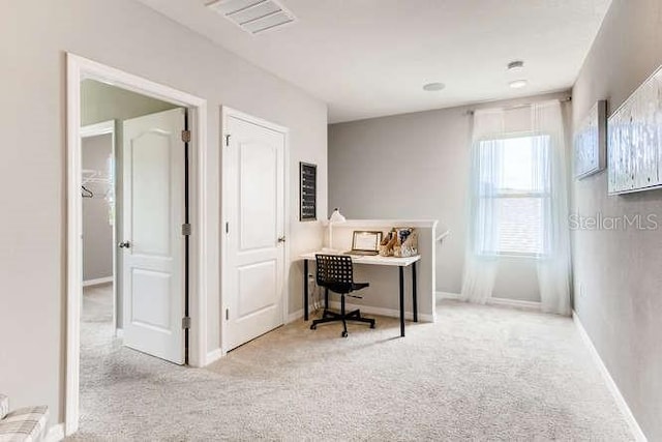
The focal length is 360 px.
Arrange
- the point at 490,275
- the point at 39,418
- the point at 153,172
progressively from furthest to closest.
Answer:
1. the point at 490,275
2. the point at 153,172
3. the point at 39,418

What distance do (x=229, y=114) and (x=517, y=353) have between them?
10.7 ft

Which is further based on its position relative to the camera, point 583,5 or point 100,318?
point 100,318

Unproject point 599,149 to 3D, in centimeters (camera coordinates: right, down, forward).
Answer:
(194, -52, 261)

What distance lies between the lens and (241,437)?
198 centimetres

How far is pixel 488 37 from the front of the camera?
3.00 meters

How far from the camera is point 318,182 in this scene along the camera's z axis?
457 centimetres

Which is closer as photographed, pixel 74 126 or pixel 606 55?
pixel 74 126

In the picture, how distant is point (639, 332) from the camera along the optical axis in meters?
1.97

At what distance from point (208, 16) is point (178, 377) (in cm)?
267

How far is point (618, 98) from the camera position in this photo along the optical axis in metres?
2.32

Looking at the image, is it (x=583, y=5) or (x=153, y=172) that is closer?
(x=583, y=5)

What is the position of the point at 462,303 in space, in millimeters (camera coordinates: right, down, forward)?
(1766, 1108, 4832)

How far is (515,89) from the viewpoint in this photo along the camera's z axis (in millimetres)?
4309

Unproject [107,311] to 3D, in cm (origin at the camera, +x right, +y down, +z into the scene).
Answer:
(-283, 114, 457)

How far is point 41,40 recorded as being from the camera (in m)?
1.92

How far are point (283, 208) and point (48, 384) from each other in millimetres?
2465

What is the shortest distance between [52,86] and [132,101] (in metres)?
1.55

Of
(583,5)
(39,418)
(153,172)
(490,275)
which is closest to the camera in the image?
(39,418)

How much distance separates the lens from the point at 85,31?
6.95 ft

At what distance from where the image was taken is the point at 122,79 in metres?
2.31

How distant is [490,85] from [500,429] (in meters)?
3.58

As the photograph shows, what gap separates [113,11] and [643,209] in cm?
327
